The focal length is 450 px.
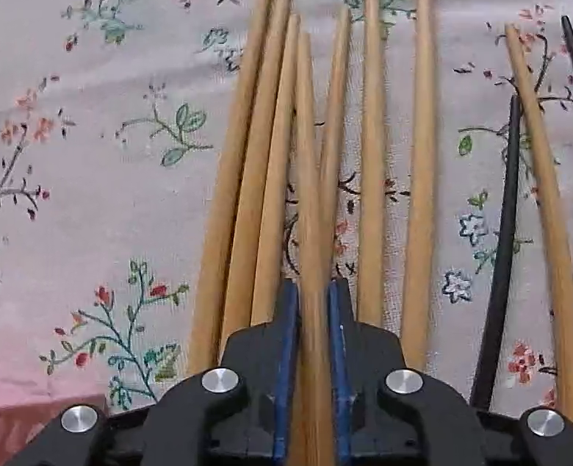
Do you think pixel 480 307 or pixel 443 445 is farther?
pixel 480 307

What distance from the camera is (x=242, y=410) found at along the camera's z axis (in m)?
0.08

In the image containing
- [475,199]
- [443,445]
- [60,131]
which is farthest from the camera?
[60,131]

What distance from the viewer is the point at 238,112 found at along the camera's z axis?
0.14 m

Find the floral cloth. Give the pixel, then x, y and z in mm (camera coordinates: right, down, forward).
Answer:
[26, 72], at (-111, -64, 159)

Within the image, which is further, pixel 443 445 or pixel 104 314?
pixel 104 314

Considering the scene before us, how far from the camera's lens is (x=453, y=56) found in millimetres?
140

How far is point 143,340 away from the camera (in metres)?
0.13

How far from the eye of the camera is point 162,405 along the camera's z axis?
7.5cm

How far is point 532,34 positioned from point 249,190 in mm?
118

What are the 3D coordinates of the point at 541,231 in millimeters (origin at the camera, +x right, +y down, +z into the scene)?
(78, 1, 124)

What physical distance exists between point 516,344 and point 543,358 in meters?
0.01

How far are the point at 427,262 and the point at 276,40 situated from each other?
0.09 meters

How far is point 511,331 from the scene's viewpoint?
0.12 m

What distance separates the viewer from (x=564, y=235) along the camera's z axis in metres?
0.12

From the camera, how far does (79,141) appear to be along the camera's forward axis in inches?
5.87

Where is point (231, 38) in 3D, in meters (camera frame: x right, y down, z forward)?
(-0.021, -0.069, 0.151)

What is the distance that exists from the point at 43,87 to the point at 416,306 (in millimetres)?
158
